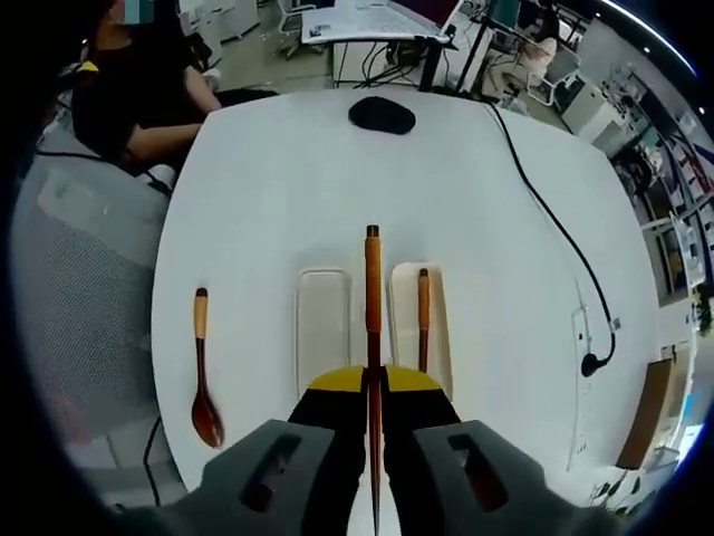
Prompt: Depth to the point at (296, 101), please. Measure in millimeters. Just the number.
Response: 335

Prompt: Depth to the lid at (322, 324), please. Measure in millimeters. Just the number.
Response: 220

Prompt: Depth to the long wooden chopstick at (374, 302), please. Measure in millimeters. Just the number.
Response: 130

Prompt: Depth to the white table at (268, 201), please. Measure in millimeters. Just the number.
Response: 261

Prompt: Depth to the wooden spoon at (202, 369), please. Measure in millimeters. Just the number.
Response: 186

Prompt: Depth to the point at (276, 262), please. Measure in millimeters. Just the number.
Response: 237

